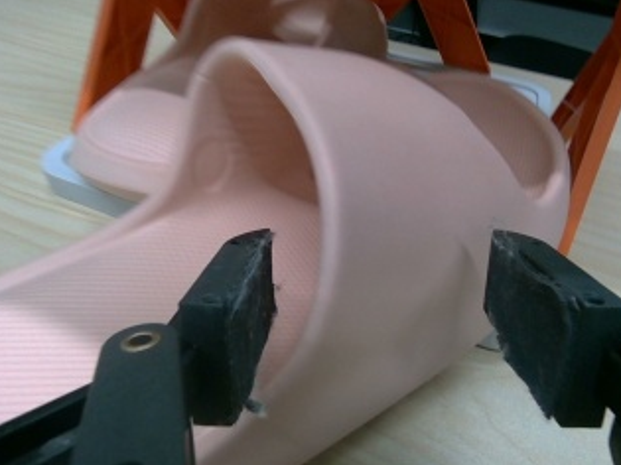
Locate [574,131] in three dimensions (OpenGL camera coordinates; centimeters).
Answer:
(11.7, 4.5, -18.1)

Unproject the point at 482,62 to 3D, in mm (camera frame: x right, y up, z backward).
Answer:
(135, 134, -327)

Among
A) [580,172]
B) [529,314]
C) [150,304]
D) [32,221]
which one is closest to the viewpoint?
[529,314]

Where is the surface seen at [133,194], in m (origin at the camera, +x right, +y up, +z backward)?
(-0.071, 0.015, -0.178)

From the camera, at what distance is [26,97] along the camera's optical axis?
11.17 inches

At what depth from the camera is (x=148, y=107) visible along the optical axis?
19.3 centimetres

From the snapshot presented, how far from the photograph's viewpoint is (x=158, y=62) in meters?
0.234

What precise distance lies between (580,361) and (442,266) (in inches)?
1.39

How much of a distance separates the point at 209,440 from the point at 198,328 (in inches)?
1.24

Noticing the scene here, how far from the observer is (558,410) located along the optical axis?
0.068 m

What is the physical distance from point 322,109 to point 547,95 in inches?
11.82

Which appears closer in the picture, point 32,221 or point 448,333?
point 448,333

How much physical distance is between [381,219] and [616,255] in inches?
7.07

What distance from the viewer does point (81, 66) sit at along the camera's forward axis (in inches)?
12.78

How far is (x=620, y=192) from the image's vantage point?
0.239 meters

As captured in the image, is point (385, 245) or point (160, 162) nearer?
point (385, 245)

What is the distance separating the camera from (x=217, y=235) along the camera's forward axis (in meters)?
0.160

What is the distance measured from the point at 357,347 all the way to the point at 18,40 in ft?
1.277

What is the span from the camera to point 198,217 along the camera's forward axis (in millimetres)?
166

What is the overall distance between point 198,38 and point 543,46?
1.166m

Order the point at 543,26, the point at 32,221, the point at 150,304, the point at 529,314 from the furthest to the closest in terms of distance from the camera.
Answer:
the point at 543,26
the point at 32,221
the point at 150,304
the point at 529,314

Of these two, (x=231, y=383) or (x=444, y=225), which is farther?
(x=444, y=225)

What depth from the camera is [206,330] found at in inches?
2.63
